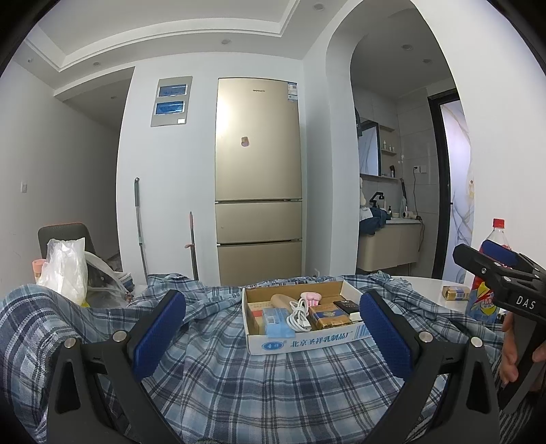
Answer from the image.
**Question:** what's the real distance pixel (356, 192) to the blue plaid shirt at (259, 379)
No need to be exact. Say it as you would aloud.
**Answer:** one hundred forty-seven centimetres

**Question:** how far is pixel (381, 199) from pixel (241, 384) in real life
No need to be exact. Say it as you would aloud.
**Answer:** two hundred four centimetres

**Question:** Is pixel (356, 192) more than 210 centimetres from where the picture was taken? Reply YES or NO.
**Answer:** NO

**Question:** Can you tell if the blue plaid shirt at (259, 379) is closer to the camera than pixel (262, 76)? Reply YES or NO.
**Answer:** YES

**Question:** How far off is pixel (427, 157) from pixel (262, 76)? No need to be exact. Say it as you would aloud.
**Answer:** one hundred eighty-seven centimetres

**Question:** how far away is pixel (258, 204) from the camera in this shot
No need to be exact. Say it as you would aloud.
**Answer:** one hundred twenty-three centimetres

